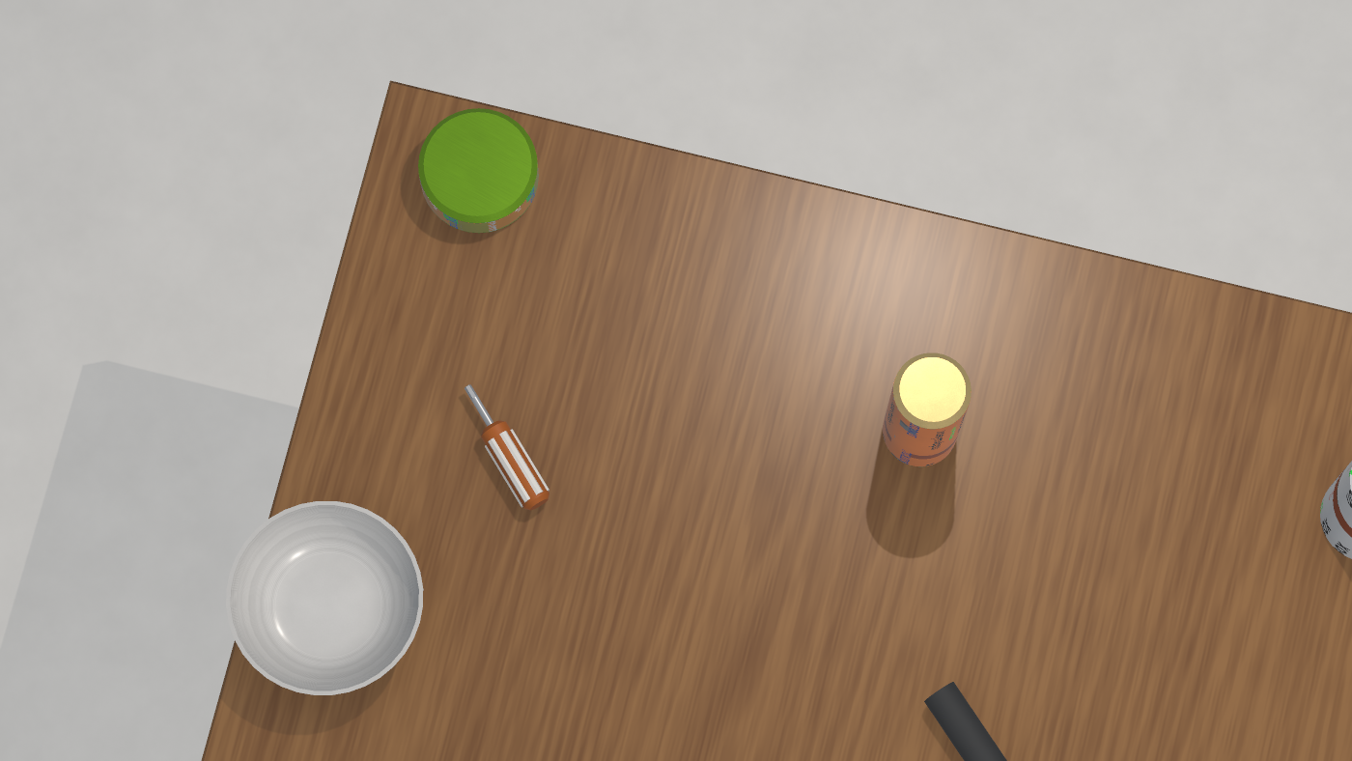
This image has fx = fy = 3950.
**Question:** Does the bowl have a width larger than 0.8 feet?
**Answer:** No

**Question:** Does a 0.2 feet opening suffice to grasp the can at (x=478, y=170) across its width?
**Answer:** No

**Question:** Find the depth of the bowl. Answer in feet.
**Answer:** 9.1

